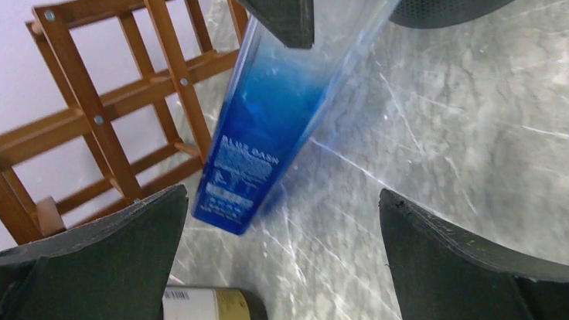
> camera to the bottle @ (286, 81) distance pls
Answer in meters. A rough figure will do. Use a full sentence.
Relative to the camera, the bottle @ (286, 81) sits at a depth of 0.19 metres.
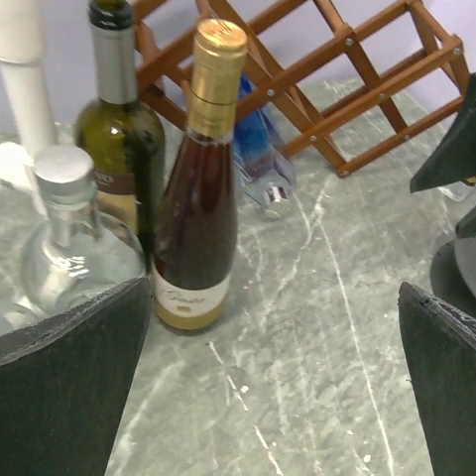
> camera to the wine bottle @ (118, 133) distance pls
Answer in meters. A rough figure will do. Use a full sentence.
Relative to the camera, the wine bottle @ (118, 133) sits at a depth of 0.34 metres.
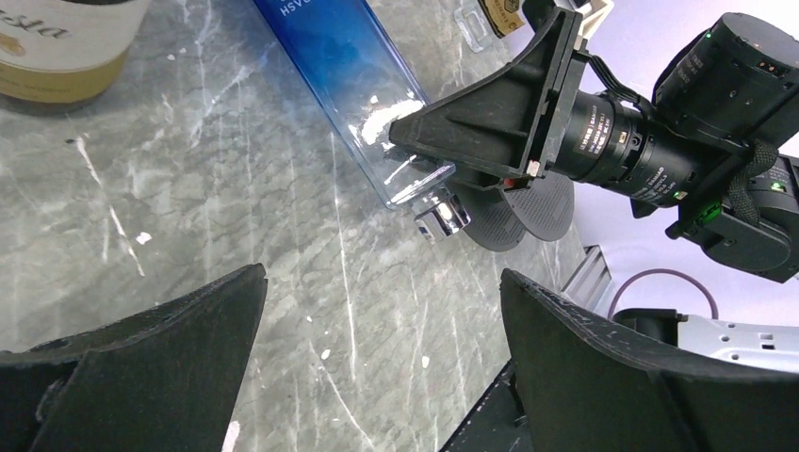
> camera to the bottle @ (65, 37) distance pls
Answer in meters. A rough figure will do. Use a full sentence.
Relative to the camera, the bottle @ (65, 37) sits at a depth of 0.15 metres.
